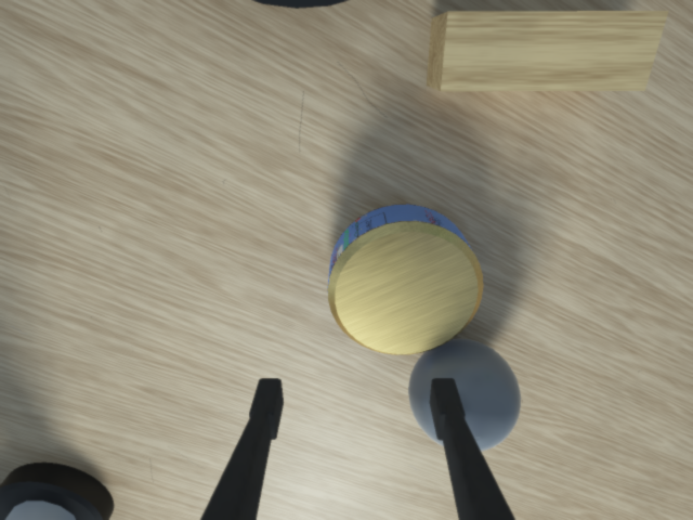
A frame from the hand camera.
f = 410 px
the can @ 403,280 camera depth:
21.8 cm
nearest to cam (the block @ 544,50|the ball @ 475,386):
the block
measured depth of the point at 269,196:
23.4 cm
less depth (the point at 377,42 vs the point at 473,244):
the point at 377,42
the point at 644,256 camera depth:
25.0 cm
